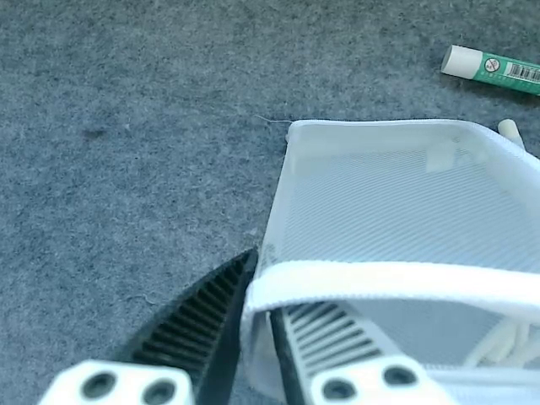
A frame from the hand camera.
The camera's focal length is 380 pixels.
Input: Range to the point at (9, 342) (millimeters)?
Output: 286
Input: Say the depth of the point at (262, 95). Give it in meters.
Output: 0.300
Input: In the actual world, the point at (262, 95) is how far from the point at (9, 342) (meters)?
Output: 0.269
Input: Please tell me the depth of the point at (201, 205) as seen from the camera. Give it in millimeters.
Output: 291
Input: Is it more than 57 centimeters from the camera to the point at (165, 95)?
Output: No
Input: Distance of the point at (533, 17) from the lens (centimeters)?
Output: 29.3
